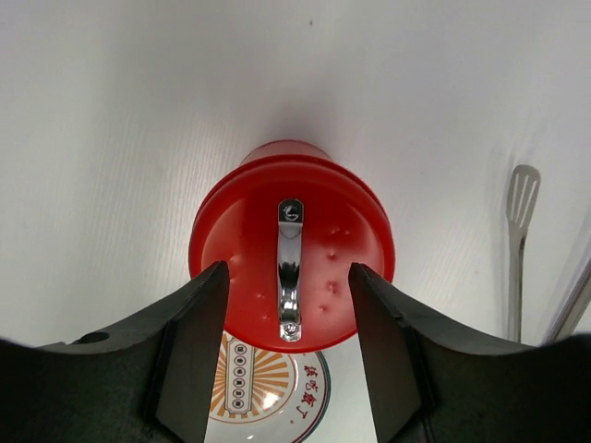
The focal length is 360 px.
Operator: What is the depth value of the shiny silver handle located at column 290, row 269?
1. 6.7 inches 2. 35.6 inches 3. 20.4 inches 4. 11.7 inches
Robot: 1
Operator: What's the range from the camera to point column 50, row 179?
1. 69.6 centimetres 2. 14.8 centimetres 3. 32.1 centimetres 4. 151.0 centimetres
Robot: 3
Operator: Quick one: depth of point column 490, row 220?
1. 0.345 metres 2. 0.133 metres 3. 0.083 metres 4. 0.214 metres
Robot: 1
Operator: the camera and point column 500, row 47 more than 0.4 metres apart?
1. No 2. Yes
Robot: 1
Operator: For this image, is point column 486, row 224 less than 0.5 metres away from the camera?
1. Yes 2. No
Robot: 1
